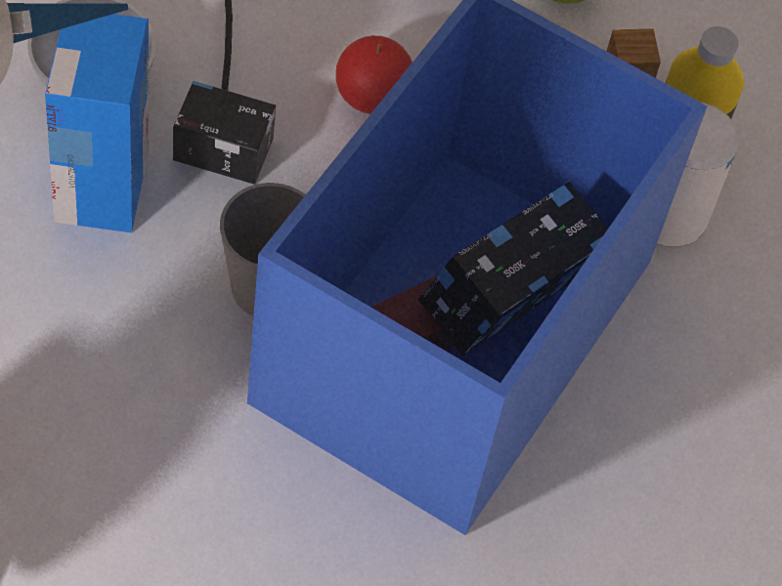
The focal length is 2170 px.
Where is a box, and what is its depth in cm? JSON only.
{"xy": [513, 269], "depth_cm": 163.9}
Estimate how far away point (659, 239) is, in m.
1.800
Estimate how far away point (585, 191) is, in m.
1.762
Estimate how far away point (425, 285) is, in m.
1.716
